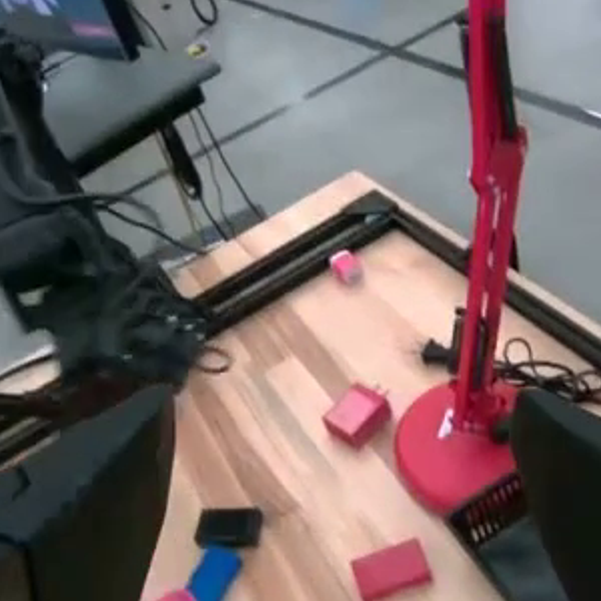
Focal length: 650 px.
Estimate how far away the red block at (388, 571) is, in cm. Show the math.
Physical size ~ 6.3 cm
Edges: (356, 583), (426, 558)
Apparent size = sqrt((426 - 356)**2 + (583 - 558)**2) = 74 px
Distance = focal length * physical size / apparent size = 650 * 6.3 / 74 = 55.3 cm
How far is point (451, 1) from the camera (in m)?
3.82
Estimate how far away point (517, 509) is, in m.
0.55
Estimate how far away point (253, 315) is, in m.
0.87
